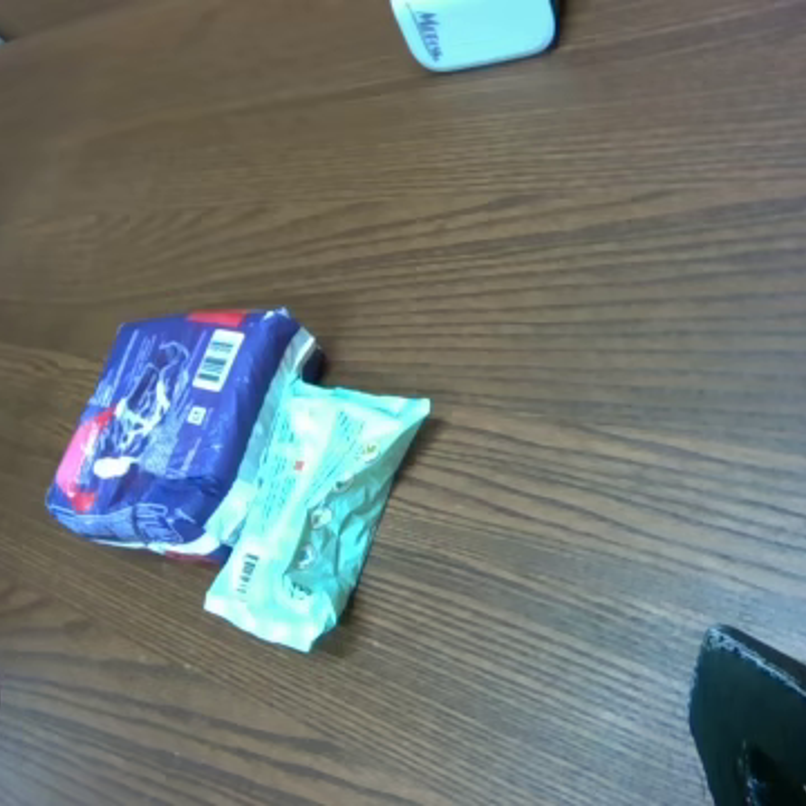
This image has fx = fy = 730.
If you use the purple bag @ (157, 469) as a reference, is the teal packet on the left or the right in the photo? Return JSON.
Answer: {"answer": "right"}
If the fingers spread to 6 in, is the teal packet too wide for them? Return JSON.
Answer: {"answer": false}
